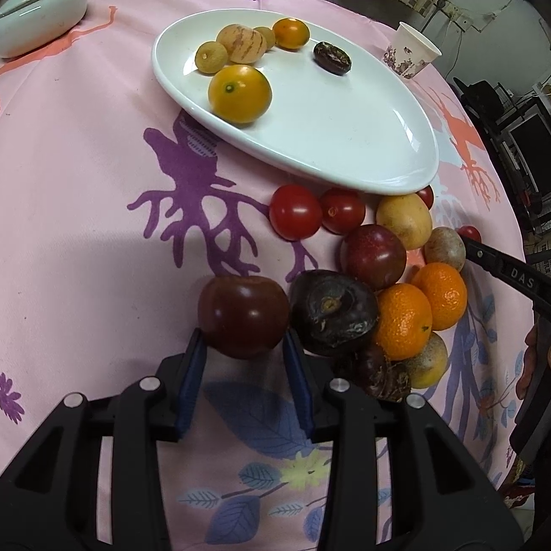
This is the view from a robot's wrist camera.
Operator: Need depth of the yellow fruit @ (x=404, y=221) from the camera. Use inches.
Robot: I'd say 5.7 in.
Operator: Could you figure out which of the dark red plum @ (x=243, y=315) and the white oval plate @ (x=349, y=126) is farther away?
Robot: the white oval plate
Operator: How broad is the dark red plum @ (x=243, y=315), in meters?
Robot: 0.039 m
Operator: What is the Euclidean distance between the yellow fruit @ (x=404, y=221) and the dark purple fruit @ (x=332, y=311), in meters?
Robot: Approximately 0.088 m.
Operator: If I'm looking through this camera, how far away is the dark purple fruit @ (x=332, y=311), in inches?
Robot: Estimated at 4.6 in.
